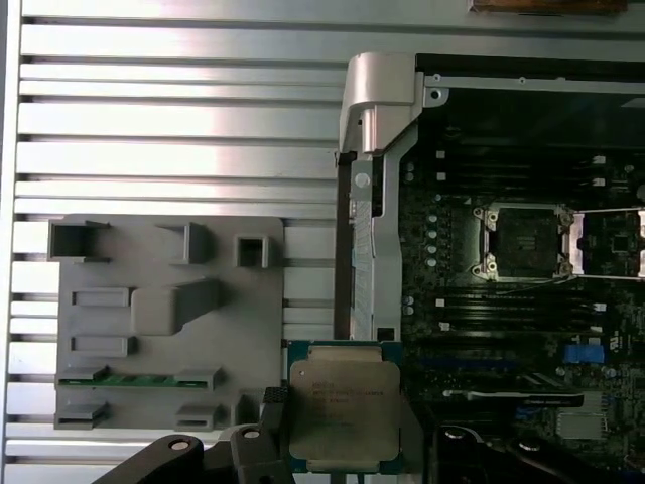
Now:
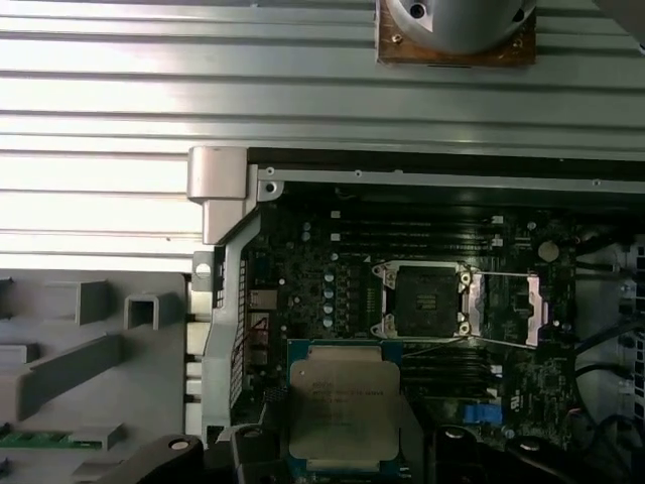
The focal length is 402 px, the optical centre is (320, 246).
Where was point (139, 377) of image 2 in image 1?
[238, 321]
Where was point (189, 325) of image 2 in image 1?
[286, 270]
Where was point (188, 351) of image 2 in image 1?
[285, 296]
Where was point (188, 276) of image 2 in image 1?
[286, 221]
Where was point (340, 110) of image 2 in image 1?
hidden
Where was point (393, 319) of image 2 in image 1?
[494, 259]
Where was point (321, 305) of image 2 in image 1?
[424, 246]
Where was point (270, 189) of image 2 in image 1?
[435, 96]
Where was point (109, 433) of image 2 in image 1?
[212, 374]
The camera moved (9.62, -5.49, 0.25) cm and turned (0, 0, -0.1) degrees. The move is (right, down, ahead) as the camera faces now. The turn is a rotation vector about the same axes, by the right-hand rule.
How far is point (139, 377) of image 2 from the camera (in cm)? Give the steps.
Same point in image 1: (238, 321)
Lens distortion: small
Corrected for the turn = (238, 321) rotated by (0, 0, 0.1) degrees = (238, 321)
Shift in x = 238 - 139 = 99 px
Pixels from centre = 238 - 320 = -82 px
Depth = (focal length * move right - pixels from centre * move ahead) / shift = (402 * 9.62 - (-82) * 0.25) / 99 = (3867.24 - (-20.5)) / 99 = 3887.74 / 99 = 39.3 cm
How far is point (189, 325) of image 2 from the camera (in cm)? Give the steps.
Same point in image 1: (286, 270)
Lens distortion: small
Corrected for the turn = (286, 270) rotated by (0, 0, 0.1) degrees = (286, 270)
Shift in x = 286 - 189 = 97 px
Pixels from centre = 286 - 320 = -34 px
Depth = (focal length * move right - pixels from centre * move ahead) / shift = (402 * 9.62 - (-34) * 0.25) / 97 = (3867.24 - (-8.5)) / 97 = 3875.74 / 97 = 40.0 cm
